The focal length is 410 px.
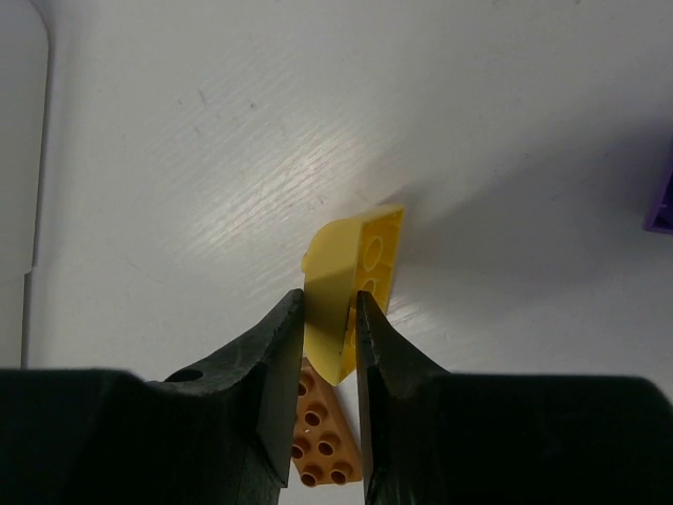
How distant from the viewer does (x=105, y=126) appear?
183 mm

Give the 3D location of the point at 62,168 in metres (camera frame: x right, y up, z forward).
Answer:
(-0.135, 0.039, 0.196)

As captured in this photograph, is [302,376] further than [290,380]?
Yes

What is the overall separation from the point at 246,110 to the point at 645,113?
0.138m

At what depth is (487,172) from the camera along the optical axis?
14.5 centimetres

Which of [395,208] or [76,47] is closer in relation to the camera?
[395,208]

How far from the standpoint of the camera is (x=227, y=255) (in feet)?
0.606

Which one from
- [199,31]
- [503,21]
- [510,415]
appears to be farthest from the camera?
[199,31]

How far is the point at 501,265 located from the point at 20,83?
0.209 metres

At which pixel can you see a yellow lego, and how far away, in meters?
(357, 263), 0.134 meters

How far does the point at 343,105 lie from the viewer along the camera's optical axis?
0.499ft

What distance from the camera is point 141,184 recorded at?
0.611 feet

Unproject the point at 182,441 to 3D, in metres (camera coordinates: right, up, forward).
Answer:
(-0.018, -0.021, 0.045)

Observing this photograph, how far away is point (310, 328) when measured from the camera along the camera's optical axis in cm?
14.3

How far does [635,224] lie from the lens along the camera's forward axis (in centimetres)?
13.7

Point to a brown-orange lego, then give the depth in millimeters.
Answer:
(322, 443), 192 millimeters

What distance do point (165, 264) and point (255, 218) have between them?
5.5 centimetres

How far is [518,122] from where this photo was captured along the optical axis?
0.138 m

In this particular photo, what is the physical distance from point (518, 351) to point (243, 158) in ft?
0.441
